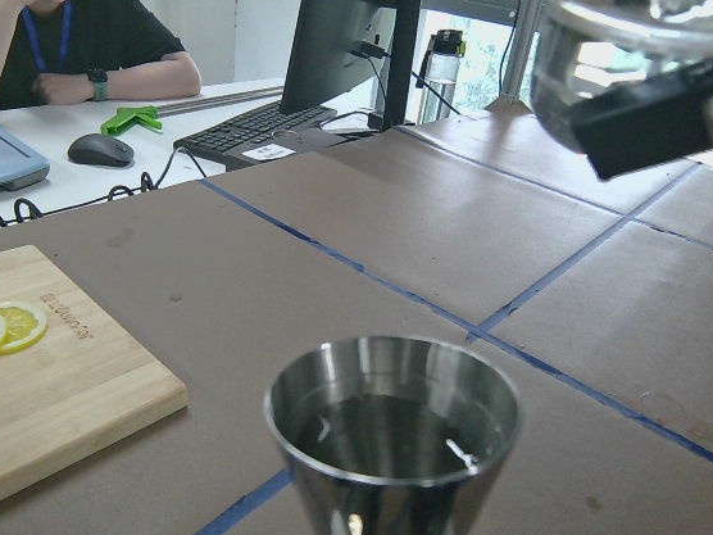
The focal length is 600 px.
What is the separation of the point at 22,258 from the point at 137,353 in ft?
0.555

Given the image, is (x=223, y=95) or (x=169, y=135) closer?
(x=169, y=135)

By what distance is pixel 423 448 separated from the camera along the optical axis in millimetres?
133

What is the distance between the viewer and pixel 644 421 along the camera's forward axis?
1.479ft

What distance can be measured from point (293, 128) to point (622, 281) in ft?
2.572

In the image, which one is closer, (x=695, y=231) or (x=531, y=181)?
(x=695, y=231)

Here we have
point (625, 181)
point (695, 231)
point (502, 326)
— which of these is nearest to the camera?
point (502, 326)

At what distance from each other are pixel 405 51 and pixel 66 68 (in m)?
0.754

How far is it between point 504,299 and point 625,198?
41.1 cm

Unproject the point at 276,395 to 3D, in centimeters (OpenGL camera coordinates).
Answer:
(-1.6, -2.5, -11.7)

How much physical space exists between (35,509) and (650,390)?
440 mm

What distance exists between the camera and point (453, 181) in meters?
0.841

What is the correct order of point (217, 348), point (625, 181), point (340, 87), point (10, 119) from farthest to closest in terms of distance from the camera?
point (10, 119) → point (340, 87) → point (625, 181) → point (217, 348)

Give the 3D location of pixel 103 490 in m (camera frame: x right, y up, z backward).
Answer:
(-0.142, -0.125, -0.330)

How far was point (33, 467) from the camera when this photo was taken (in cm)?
32.2

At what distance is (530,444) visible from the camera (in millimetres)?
409

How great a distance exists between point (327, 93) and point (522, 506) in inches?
30.59

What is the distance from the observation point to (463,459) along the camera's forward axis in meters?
0.125

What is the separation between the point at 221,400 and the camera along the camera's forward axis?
15.95 inches

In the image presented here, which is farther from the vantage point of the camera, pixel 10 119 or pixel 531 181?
pixel 10 119

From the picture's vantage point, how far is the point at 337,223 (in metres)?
0.672

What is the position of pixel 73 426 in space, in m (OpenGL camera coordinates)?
(-0.166, -0.093, -0.345)

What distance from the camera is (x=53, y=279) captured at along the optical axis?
47.4 centimetres
